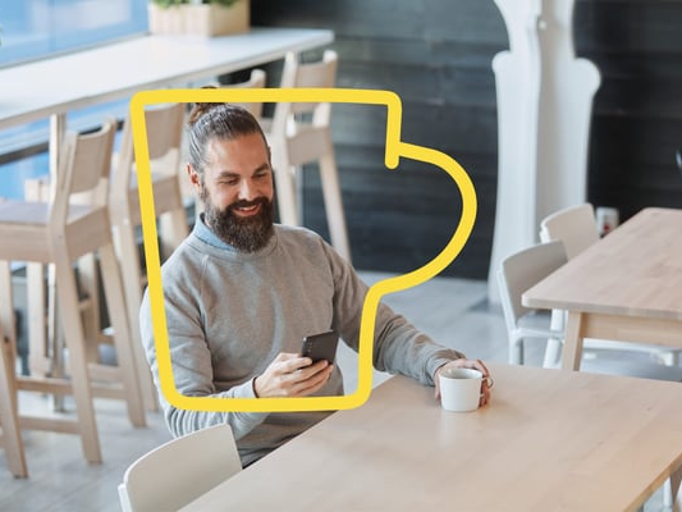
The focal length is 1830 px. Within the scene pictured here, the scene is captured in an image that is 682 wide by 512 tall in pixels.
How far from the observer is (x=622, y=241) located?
4.88 metres

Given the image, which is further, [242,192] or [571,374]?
[571,374]

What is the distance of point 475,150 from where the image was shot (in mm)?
7920

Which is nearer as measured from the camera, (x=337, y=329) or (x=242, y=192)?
(x=242, y=192)

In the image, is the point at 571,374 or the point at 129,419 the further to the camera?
the point at 129,419

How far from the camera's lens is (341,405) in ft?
8.36

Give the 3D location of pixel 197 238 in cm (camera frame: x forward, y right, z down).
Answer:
(336, -26, -3)

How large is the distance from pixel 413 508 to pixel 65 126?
353 centimetres

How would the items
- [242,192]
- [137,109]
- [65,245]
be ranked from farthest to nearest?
[65,245]
[242,192]
[137,109]

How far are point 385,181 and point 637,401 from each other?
16.2 feet

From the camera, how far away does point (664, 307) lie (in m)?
4.07

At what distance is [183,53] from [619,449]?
4381 mm

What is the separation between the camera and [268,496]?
2788 mm

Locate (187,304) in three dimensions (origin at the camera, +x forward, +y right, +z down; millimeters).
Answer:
(3312, -278, 87)

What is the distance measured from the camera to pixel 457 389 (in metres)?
3.25

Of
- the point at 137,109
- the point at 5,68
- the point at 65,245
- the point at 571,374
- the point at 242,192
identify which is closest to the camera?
the point at 137,109

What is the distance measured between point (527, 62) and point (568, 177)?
1.61 ft

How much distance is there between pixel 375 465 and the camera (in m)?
2.95

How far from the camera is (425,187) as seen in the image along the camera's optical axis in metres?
8.13

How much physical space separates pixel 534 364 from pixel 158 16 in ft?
7.85

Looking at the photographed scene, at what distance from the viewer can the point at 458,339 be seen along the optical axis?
275 inches

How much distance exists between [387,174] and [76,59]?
5.82 ft

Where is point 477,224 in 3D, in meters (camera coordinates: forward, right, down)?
(8.10, 0.61, -0.14)
